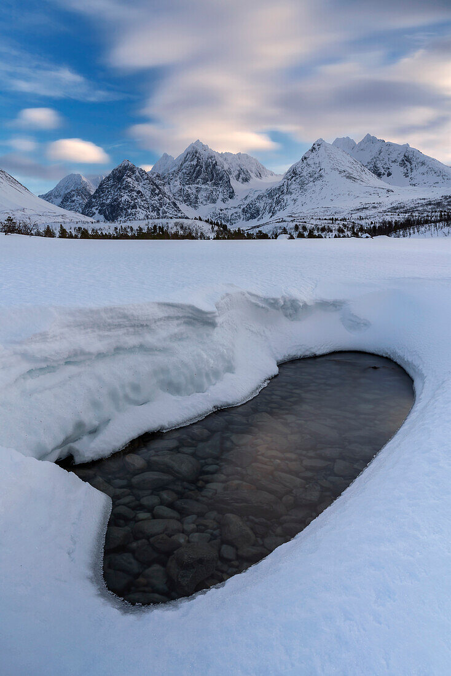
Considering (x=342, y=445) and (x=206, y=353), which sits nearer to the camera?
(x=342, y=445)

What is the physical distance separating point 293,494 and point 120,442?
6.49 ft

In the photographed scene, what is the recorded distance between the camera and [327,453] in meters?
4.24

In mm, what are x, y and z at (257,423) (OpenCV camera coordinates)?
(400, 1084, 4879)

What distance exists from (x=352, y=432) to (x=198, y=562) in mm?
2483

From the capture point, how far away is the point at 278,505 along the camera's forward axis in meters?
3.51

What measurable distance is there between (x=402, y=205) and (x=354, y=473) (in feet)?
279

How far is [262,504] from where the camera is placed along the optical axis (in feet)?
11.5

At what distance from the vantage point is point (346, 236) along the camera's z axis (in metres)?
28.7

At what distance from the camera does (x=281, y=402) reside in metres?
5.39

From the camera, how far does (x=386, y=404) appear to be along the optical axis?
5254mm

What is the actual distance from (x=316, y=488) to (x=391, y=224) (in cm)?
4411

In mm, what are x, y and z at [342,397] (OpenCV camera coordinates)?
(1671, 855, 5508)

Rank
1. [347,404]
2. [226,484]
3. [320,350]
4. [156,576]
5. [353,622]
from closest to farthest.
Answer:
[353,622]
[156,576]
[226,484]
[347,404]
[320,350]

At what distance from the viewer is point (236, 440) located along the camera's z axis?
178 inches

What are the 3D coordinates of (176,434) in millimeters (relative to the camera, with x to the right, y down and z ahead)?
(-596, 1159, 4652)

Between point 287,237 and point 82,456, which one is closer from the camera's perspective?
point 82,456

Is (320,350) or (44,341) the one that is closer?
(44,341)

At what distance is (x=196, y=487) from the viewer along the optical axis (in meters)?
3.77

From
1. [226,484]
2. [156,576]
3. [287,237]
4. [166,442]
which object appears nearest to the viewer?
[156,576]

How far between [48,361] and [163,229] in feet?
59.8

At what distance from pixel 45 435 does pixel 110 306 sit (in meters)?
1.60

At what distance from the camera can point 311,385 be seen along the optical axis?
19.5ft
